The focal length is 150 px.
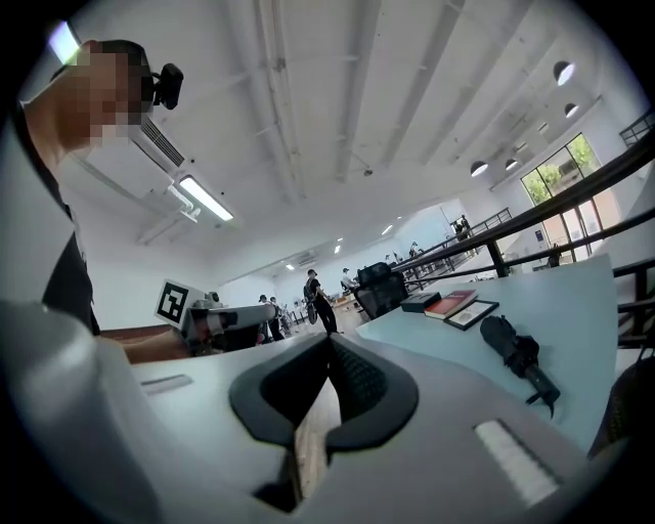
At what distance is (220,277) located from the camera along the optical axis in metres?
3.289

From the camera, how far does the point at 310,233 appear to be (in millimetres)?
3611

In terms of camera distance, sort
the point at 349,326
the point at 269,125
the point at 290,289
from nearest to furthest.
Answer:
the point at 269,125
the point at 349,326
the point at 290,289

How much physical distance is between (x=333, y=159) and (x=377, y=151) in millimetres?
1251

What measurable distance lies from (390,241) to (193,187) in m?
5.835

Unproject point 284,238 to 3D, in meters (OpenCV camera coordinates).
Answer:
(-1.131, -0.447, 3.556)

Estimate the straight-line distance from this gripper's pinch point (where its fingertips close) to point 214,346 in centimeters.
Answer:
22.9

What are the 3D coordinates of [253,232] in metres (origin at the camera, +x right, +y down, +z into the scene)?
(-1.930, -0.615, 3.541)

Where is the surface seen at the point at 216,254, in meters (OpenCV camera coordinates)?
(-2.920, -0.087, 3.388)

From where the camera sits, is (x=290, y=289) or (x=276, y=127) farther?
(x=290, y=289)

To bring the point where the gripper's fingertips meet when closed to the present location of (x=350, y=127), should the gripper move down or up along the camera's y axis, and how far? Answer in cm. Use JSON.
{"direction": "up", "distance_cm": 247.1}

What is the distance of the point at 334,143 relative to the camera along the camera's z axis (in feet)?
8.854

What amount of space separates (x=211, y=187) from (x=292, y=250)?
6.847ft

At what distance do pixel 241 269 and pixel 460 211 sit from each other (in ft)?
23.542

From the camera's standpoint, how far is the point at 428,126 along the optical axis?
2748mm

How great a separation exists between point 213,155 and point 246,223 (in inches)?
78.64

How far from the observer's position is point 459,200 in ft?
14.681

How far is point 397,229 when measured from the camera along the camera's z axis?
549.2 cm

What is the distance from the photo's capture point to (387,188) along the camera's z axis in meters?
3.999

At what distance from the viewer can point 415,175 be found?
163.11 inches

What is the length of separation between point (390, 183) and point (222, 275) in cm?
510.2

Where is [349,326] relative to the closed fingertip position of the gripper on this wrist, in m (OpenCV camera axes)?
(0.467, 1.742, 3.684)

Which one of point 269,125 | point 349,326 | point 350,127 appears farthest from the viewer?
point 349,326

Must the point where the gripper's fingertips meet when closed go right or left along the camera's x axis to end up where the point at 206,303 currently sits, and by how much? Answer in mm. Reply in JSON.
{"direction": "left", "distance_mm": 204}

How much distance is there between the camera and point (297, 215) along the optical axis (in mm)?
3677

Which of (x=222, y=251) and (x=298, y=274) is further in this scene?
(x=298, y=274)

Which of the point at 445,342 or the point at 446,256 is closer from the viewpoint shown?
the point at 445,342
